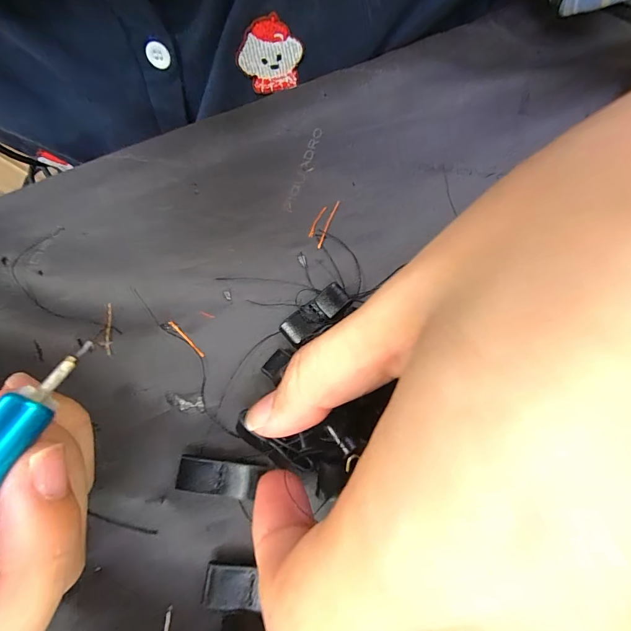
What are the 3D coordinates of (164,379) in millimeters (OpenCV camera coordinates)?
(-54, 23, 126)

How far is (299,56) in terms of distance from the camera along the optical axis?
181 millimetres

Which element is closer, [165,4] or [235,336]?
[235,336]

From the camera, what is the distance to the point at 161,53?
0.617 ft

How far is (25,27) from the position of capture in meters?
0.165

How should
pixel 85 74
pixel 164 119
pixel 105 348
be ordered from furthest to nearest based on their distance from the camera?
pixel 164 119
pixel 85 74
pixel 105 348

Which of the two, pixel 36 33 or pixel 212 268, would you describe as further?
pixel 36 33

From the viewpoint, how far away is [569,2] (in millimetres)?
170

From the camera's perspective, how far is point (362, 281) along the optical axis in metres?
0.139

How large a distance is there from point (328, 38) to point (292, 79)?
0.026 m

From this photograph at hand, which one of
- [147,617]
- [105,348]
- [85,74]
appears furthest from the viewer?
[85,74]

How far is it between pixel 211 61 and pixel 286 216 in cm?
9.9

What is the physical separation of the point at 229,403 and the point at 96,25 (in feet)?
0.653

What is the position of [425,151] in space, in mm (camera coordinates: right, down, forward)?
(52, -78, 166)

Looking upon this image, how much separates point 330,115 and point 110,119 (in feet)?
0.437

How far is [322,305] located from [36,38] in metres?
0.194

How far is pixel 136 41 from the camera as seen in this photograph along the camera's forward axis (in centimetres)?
18.3

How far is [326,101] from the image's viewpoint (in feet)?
0.567

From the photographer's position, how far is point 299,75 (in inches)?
7.45

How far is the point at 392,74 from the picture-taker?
0.586 feet

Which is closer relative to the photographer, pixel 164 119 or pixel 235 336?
pixel 235 336

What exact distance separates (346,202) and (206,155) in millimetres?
69

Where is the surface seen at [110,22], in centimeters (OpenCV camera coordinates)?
(-10.2, -14.6, 17.4)
